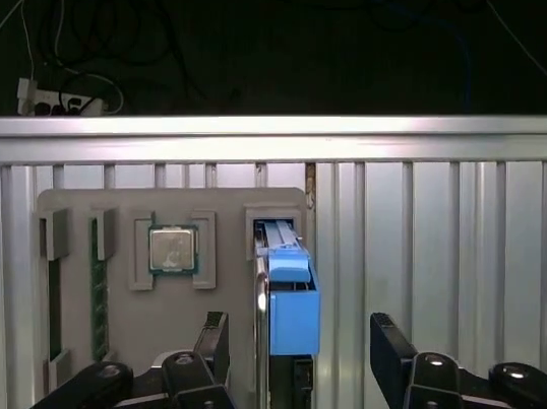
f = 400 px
- Which appears later when sweeping across the photo from left to right, the processor chip near (172, 251) or the disk?
= the disk
- If the wrist turned the camera away from the grey holder plate near (82, 205), would it be turning left or right?
= right
- If the arm drove the camera straight at either of the processor chip near (172, 251) or the disk at the same speed, which would leave less time to stop before impact?
= the disk
- From the camera's view, which side of the processor chip near (172, 251) should you push, right or left, to slide it toward the disk?
= left
